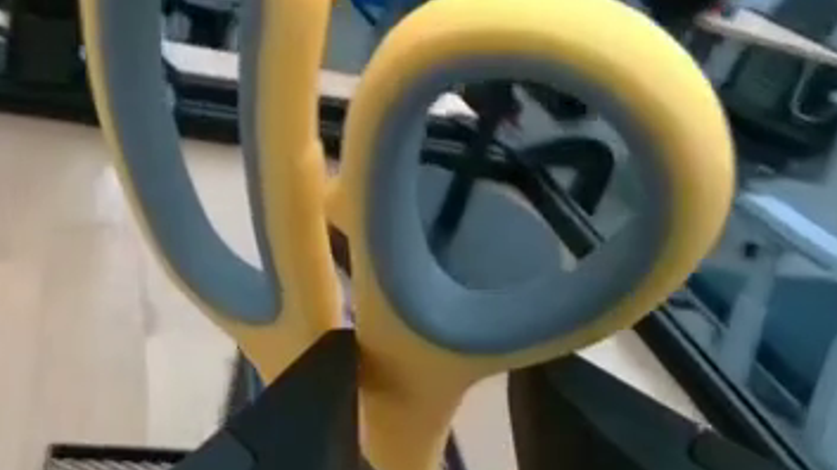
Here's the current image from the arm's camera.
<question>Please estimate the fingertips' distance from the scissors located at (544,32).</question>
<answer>approximately 0.055 m</answer>
